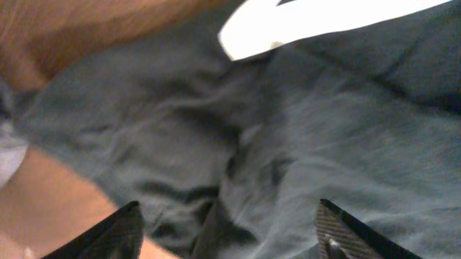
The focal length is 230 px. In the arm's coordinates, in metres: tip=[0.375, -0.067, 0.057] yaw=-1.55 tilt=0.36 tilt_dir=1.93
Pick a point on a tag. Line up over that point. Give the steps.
Tag: pixel (289, 21)
Spot straight below the gripper: (256, 149)
Gap right in the picture: about 0.008 m
Gap up in the picture: about 0.066 m
Picture right, in the arm's axes = (cos(yaw), sin(yaw)) = (cos(-1.55), sin(-1.55)) = (0.021, -1.000)
Picture up, in the arm's axes = (-sin(yaw), cos(yaw)) = (1.000, 0.021)
Move = gap right * picture right + gap up * picture up = 0.008 * (0.021, -1.000) + 0.066 * (1.000, 0.021) = (0.066, -0.007) m
Target = tip + move = (0.375, -0.067) + (0.066, -0.007) = (0.441, -0.074) m
Distance to move = sqrt(0.066^2 + (-0.007)^2) = 0.066 m
Lined up before moving (within 0.02 m)? 0.066 >= 0.02, so no
